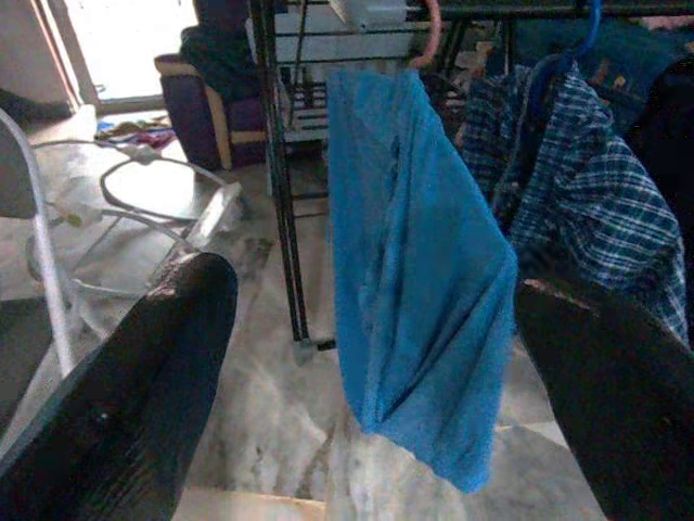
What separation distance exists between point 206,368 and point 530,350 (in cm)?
6.7

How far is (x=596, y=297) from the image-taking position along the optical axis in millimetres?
80

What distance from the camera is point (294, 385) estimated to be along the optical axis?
3.441 feet

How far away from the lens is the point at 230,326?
0.095 meters

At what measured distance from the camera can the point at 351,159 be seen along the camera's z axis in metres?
0.588

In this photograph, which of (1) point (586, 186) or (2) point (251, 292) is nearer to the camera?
(1) point (586, 186)

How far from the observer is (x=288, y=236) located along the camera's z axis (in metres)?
1.016

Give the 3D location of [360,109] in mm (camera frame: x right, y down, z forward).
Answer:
(11, -183, 533)

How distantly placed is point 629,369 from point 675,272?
1.496 feet

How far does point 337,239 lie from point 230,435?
21.72 inches

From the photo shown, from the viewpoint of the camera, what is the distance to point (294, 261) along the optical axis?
103.1 centimetres

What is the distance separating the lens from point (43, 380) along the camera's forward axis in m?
0.602

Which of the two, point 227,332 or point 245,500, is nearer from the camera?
point 227,332

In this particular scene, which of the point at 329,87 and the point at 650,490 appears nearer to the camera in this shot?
the point at 650,490

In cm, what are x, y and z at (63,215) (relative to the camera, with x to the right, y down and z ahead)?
(-73.4, -11.4, 111.4)

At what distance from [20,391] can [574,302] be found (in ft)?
2.274

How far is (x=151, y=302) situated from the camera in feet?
0.247
